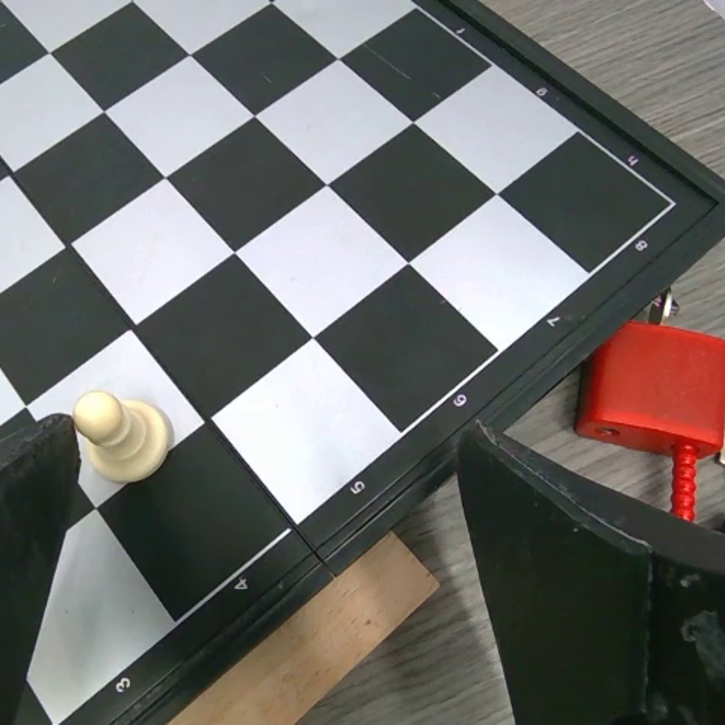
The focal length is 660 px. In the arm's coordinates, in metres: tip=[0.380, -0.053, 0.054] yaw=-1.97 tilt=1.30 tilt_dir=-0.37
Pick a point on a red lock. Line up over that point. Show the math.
Red lock: pixel (654, 384)
Spot straight below the gripper: (274, 463)
Gap right in the image ≈ 0.101 m
Gap up in the image ≈ 0.020 m
Image right, in the arm's axes = (cos(yaw), sin(yaw)) = (cos(-1.97), sin(-1.97)) = (-0.389, -0.921)
Image up, in the arm's axes = (-sin(yaw), cos(yaw)) = (0.921, -0.389)
Move = gap right * image right + gap up * image up = 0.101 * (-0.389, -0.921) + 0.020 * (0.921, -0.389) = (-0.021, -0.101) m
Goal = tip + move = (0.380, -0.053) + (-0.021, -0.101) = (0.359, -0.154) m
Length of the move = sqrt((-0.021)^2 + (-0.101)^2) = 0.103 m
Lined up before moving (within 0.02 m)? 0.103 >= 0.02, so no
